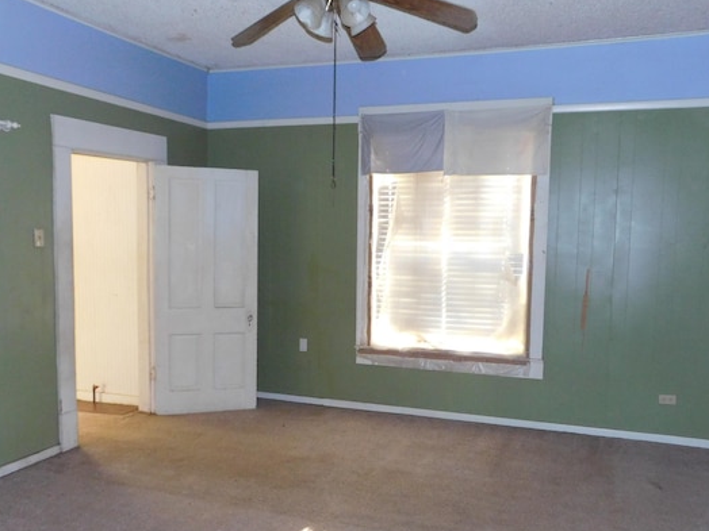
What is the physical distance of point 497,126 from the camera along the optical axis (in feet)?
14.6

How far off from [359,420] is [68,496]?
217cm

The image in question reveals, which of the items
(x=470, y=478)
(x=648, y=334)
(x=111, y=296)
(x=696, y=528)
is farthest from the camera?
(x=111, y=296)

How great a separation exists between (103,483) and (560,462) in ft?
9.46

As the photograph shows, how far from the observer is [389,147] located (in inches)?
187

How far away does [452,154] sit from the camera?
4.55 metres

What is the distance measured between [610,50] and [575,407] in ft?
8.73

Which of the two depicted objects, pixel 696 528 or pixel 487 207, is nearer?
pixel 696 528

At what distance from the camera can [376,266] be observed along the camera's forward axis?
4.87 metres

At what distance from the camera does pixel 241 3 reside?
3723 mm

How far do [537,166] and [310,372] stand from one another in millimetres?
2546

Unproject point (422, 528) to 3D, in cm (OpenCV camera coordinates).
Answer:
(35, 135, 292)

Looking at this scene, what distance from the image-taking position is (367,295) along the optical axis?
16.1ft

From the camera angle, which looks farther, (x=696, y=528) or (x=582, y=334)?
(x=582, y=334)

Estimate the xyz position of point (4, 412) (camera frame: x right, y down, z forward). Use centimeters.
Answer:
(-211, 89, 354)

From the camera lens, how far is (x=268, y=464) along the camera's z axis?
3749mm

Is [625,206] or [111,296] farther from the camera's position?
[111,296]

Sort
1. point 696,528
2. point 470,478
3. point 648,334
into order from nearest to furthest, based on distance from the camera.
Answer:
1. point 696,528
2. point 470,478
3. point 648,334

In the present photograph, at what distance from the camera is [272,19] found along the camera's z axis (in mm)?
2743

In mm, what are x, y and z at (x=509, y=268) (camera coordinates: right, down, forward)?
(1208, 23, 4517)

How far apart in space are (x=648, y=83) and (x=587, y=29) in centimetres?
61

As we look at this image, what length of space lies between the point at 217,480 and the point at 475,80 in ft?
11.3

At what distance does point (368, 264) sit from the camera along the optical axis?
4.89 m
